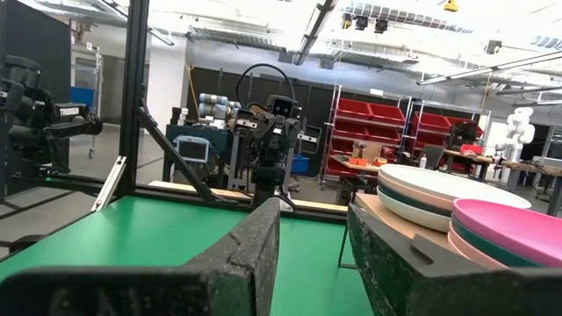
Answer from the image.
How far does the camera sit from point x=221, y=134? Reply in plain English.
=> Maybe 263 cm.
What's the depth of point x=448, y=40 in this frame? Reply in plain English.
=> Looks like 422 cm.
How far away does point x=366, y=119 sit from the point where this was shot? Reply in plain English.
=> It's roughly 406 cm from the lens.
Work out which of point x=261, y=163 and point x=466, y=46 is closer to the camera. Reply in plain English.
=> It looks like point x=261, y=163 is nearer.
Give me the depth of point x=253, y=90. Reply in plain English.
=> The depth is 434 cm.
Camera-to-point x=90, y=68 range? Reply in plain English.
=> It's about 391 cm away.
